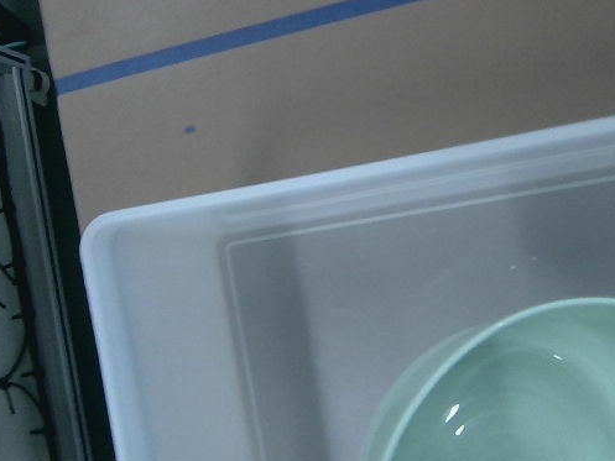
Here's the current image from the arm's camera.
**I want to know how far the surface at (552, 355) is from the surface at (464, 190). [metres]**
about 0.086 metres

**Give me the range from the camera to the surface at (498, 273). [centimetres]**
about 27.9 centimetres

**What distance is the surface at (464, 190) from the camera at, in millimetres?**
about 281 millimetres

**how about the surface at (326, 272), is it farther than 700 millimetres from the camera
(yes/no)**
no

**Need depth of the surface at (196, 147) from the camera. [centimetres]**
about 31.7 centimetres

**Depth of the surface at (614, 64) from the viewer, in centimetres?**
about 26.6 centimetres

